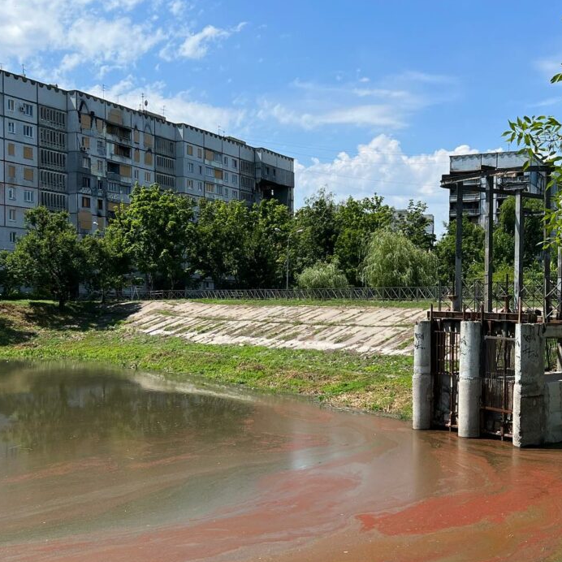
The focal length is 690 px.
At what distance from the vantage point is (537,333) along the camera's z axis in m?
20.7

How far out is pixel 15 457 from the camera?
20.7 meters

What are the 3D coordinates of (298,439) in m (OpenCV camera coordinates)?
(0.58, 5.26, 22.49)

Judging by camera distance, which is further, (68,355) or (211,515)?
(68,355)

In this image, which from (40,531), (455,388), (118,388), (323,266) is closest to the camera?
(40,531)

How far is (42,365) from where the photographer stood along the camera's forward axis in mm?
45587

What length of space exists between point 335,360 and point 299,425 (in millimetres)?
11430

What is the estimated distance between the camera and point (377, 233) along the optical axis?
2375 inches

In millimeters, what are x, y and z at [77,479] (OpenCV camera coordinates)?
(-5311, 5203, 18022)

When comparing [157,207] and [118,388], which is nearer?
[118,388]

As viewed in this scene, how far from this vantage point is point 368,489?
1665 centimetres

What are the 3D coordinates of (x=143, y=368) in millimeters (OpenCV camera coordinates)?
(-8660, 5541, 43700)

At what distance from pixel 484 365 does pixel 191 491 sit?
10911mm

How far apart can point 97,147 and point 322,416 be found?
205ft

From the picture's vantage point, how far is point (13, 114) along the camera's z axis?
73521 millimetres

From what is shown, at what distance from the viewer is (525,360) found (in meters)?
20.5

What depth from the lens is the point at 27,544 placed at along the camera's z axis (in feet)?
43.5

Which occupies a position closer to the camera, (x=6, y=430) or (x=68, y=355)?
(x=6, y=430)

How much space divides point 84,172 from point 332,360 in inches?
2063

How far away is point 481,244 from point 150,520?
2544 inches

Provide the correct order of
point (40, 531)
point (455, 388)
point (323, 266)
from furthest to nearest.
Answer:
point (323, 266), point (455, 388), point (40, 531)

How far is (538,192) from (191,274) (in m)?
48.3

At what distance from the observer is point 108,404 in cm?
3038
